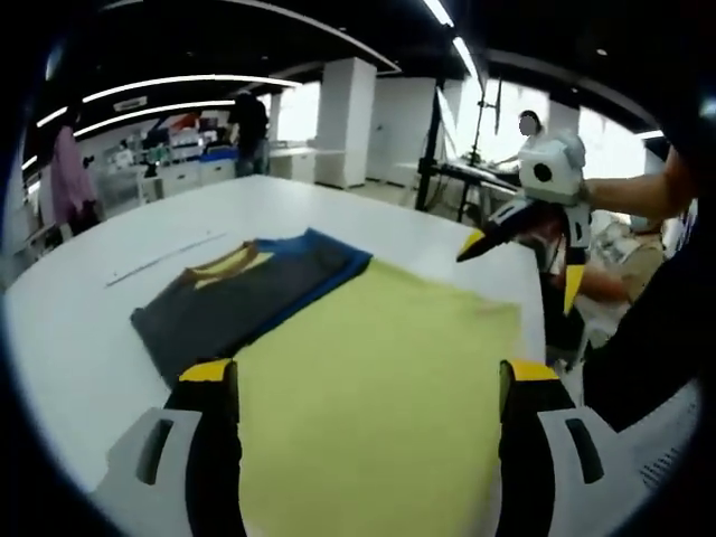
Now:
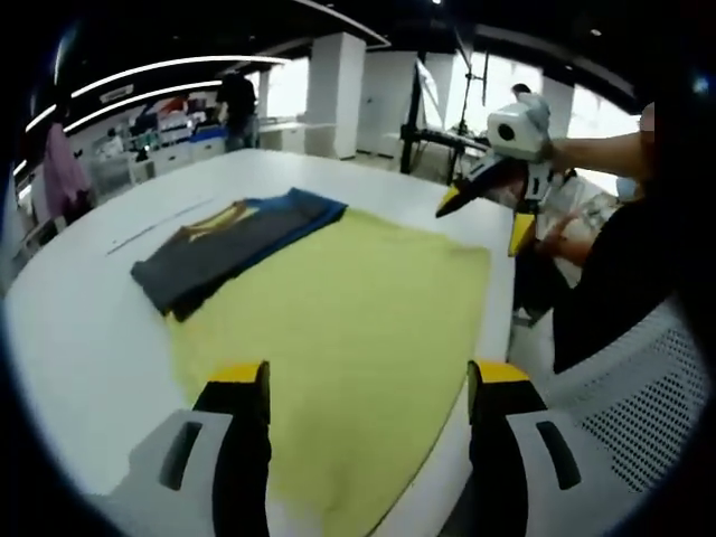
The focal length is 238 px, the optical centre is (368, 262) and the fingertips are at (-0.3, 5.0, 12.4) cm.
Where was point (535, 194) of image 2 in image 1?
[579, 240]
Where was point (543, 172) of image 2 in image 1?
[582, 217]
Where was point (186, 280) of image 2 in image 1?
[192, 343]
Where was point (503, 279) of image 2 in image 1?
[534, 340]
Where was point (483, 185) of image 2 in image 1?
[511, 228]
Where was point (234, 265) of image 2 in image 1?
[248, 331]
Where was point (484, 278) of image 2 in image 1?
[516, 341]
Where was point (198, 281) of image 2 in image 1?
[207, 347]
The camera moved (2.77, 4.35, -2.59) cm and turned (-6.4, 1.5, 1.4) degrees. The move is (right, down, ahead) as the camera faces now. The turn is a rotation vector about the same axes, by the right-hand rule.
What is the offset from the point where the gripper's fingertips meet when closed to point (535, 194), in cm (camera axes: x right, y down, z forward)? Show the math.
Same point in image 1: (579, 240)
Lens distortion: too large to triangulate
Depth ≈ 19.8 cm
Right of the camera ≈ 17.7 cm
Down from the camera ≈ -7.3 cm
Offset = (right, down, depth) − fingertips = (17.7, -7.3, 19.8) − (-0.3, 5.0, 12.4) = (18.0, -12.3, 7.4) cm
Between the fingers? no
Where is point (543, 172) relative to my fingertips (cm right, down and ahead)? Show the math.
Same point in image 1: (582, 217)
Lens distortion: too large to triangulate
Depth ≈ 20.2 cm
Right of the camera ≈ 20.0 cm
Down from the camera ≈ -10.3 cm
Offset = (right, down, depth) − fingertips = (20.0, -10.3, 20.2) − (-0.3, 5.0, 12.4) = (20.3, -15.3, 7.8) cm
Between the fingers? no
